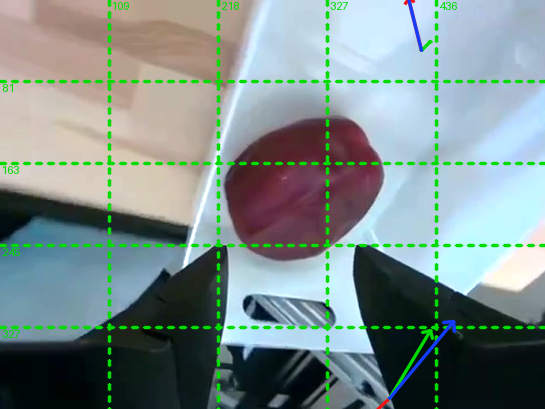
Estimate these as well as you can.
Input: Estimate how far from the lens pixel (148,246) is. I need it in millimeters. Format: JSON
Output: {"estimate_mm": 253}
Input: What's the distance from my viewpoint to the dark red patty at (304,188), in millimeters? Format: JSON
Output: {"estimate_mm": 177}
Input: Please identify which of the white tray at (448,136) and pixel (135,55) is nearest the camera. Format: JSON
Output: {"estimate": "pixel (135,55)"}
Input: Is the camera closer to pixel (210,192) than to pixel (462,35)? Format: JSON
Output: {"estimate": false}
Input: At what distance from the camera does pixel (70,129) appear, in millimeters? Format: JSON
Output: {"estimate_mm": 196}
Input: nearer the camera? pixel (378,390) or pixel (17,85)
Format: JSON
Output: {"estimate": "pixel (17,85)"}
